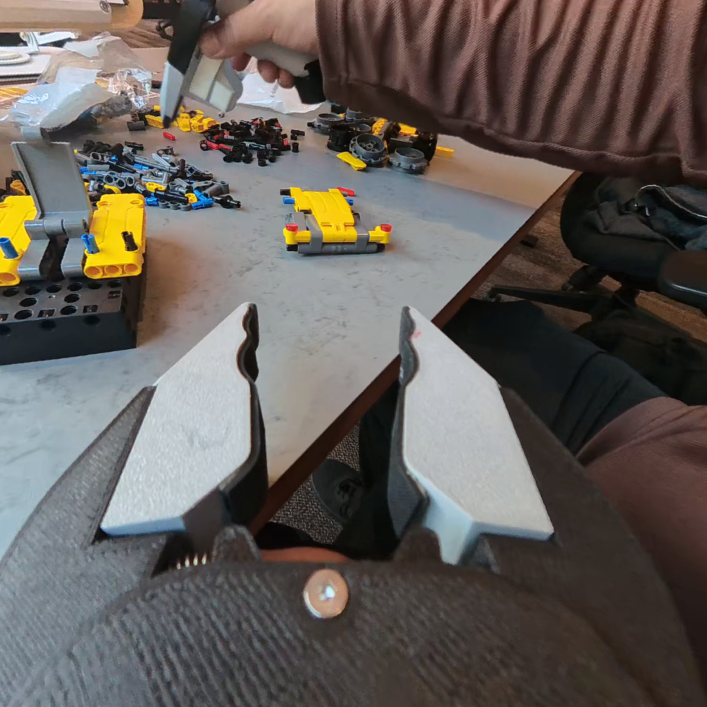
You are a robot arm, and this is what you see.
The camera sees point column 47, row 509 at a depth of 2.4 in.
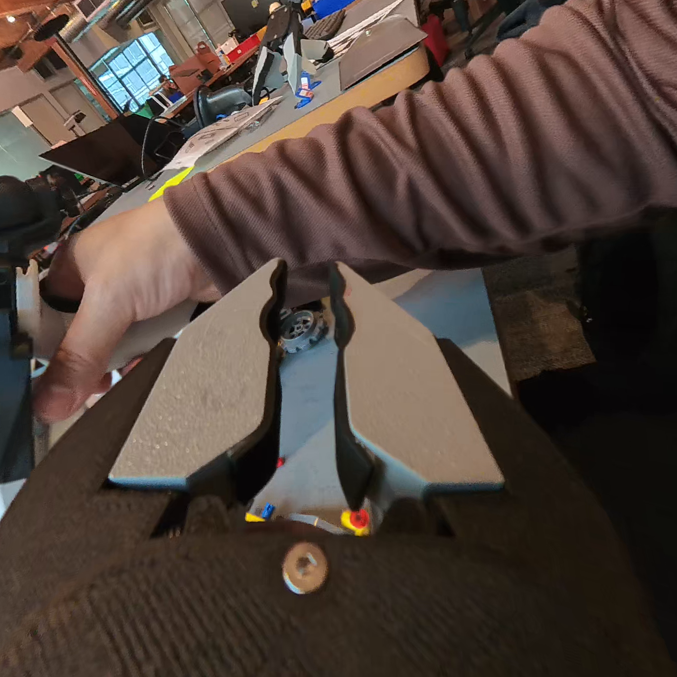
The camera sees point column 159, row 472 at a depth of 2.6 in.
